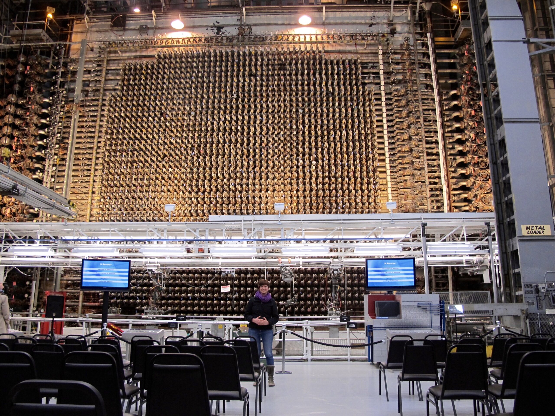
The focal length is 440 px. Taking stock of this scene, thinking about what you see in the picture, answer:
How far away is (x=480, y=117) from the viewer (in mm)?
15945

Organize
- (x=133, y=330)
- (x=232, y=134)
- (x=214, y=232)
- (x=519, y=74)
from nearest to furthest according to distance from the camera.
1. (x=133, y=330)
2. (x=519, y=74)
3. (x=214, y=232)
4. (x=232, y=134)

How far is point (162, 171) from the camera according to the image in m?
16.3

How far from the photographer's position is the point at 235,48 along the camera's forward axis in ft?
57.5

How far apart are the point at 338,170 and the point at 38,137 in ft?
38.7

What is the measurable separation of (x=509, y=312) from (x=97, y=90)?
53.7 ft

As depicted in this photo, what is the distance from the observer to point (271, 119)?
16.3 m

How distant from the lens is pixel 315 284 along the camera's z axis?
14836 mm

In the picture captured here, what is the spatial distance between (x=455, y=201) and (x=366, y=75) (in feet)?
19.1

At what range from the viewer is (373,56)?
17.2m

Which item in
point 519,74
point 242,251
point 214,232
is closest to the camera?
point 519,74

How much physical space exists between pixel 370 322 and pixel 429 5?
14387 mm

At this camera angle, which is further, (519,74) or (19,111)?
(19,111)

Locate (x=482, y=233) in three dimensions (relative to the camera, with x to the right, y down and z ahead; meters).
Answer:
(6.03, 0.75, 12.99)

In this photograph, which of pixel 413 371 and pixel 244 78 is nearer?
pixel 413 371

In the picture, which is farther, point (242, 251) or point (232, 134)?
point (232, 134)

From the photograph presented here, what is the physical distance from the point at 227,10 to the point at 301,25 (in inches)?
120

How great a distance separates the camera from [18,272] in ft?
50.4

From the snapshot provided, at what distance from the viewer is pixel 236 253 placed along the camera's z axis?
421 inches

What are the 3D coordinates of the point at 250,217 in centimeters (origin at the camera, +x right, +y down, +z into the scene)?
(-65, 23, 1049)

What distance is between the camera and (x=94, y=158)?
16.9 metres

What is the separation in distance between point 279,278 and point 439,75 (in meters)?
9.87

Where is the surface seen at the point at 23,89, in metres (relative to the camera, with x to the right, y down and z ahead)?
(-10.26, -4.80, 17.83)
